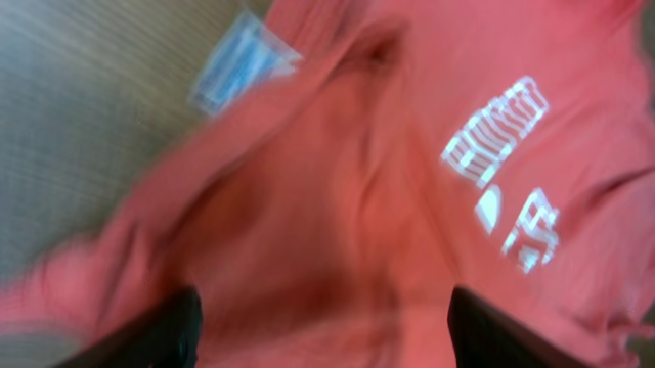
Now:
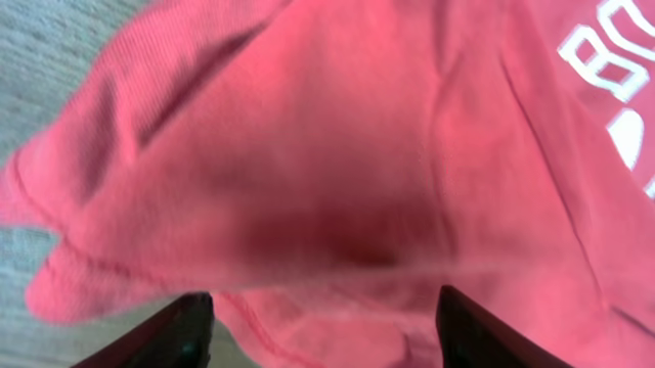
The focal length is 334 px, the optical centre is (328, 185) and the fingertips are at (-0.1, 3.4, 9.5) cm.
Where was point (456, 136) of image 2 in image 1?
[376, 223]
